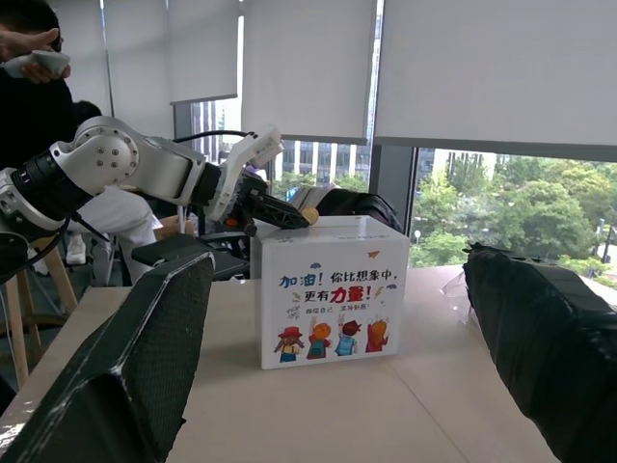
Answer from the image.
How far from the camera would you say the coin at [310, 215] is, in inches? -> The depth is 17.8 inches.
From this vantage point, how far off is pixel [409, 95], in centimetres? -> 92.2 centimetres from the camera.
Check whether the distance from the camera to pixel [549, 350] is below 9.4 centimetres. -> yes
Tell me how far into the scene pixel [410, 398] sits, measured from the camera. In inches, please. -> Roughly 15.2 inches.
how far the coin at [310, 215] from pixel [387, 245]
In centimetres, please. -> About 9.5 centimetres.
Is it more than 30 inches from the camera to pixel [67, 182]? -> no
